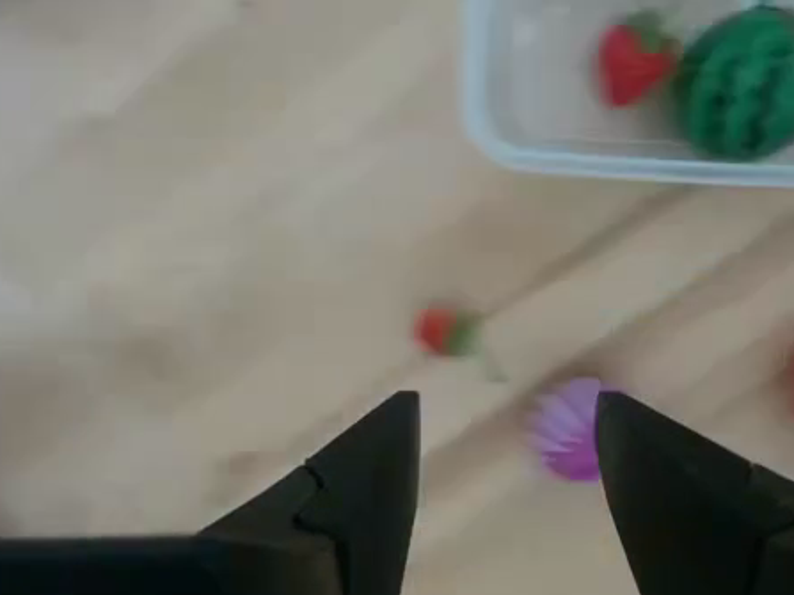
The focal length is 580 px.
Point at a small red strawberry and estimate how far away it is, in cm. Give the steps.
Position in the image: (640, 52)
Endpoints: (603, 80), (664, 34)
Size in pixels = √((664 - 603)² + (80 - 34)²) = 76 px
True size ≈ 3.3 cm
Depth = focal length · true size / size in pixels = 580 · 3.3 / 76 = 25.2 cm
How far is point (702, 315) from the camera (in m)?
0.302
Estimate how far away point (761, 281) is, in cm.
29.8
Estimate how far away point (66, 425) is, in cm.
31.5
